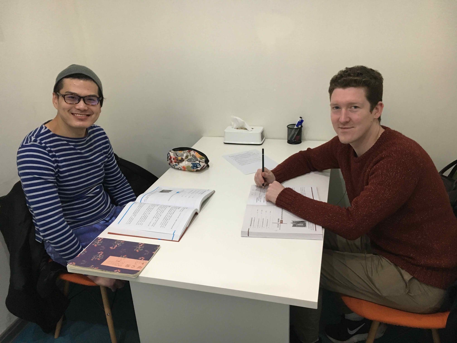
At its longest, the white tissue box at (244, 135) measures roughly 0.2 metres.
At its longest, the purple floral notebook at (115, 257) measures roughly 0.2 metres.
The black framed eyeglasses at (78, 98) is at a depth of 1.4 metres.
